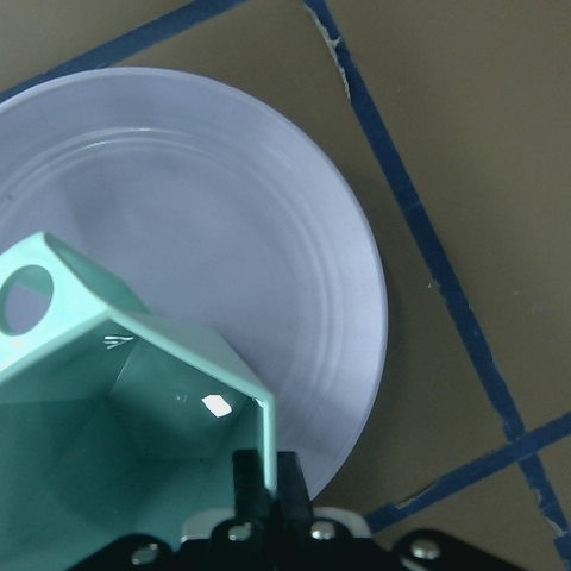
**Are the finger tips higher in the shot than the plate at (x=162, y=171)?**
No.

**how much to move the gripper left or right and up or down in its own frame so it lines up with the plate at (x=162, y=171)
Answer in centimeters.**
3.9 cm left and 9.8 cm up.

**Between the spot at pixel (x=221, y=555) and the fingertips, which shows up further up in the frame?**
The fingertips.

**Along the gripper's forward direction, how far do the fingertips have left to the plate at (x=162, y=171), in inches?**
3.5 in.

